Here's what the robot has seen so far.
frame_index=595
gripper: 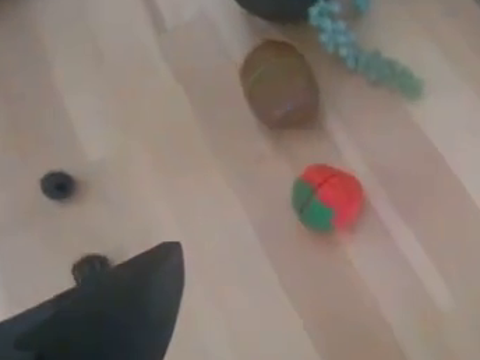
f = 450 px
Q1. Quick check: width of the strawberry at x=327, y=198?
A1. 1.9 inches

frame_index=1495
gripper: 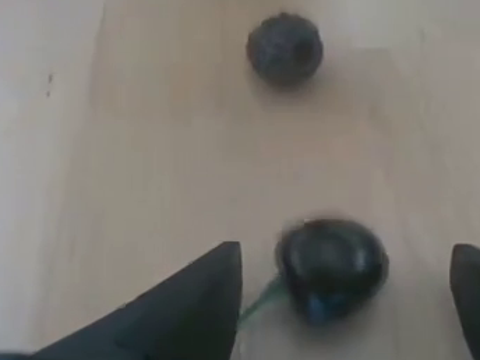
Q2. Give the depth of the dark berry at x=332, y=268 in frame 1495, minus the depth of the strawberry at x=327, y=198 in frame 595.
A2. -7.5 inches

